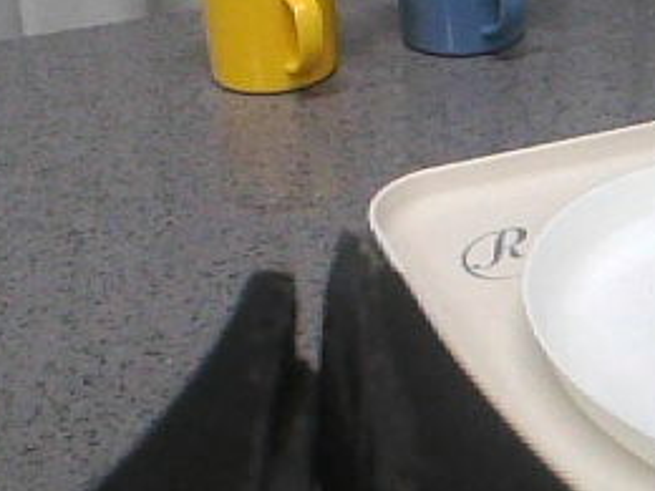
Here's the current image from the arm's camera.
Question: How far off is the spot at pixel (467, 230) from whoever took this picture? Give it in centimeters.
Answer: 48.7 cm

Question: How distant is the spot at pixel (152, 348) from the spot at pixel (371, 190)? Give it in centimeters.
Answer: 13.1 cm

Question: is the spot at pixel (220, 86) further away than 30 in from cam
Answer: No

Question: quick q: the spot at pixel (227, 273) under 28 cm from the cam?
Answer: No

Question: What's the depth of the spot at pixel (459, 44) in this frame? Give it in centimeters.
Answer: 64.2 cm

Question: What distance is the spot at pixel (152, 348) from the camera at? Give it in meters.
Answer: 0.441 m

